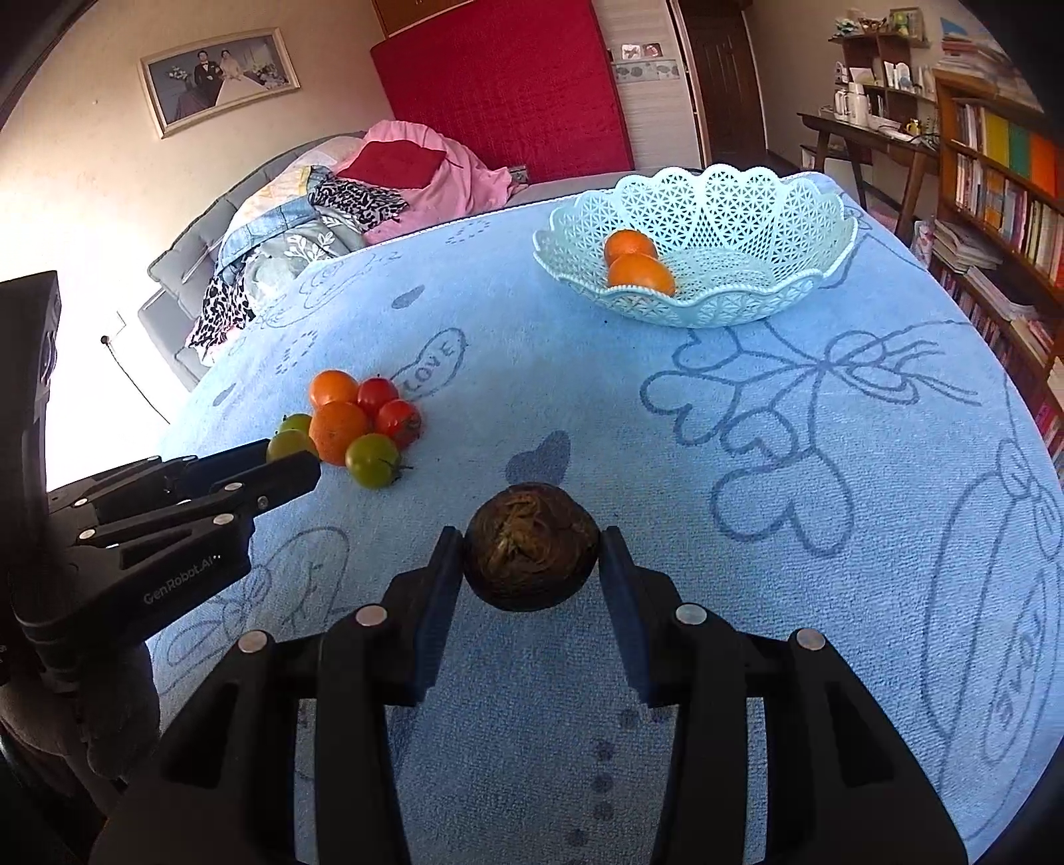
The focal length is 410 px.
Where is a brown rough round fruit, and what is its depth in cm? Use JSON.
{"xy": [530, 539], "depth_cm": 10.8}
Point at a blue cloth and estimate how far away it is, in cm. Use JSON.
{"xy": [840, 464], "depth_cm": 13.8}
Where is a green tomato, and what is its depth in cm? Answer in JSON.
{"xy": [371, 460], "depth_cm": 20.1}
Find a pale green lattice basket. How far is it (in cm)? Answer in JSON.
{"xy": [744, 241], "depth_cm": 26.5}
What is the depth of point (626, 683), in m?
0.122
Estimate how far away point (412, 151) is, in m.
1.581
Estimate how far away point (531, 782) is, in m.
0.104
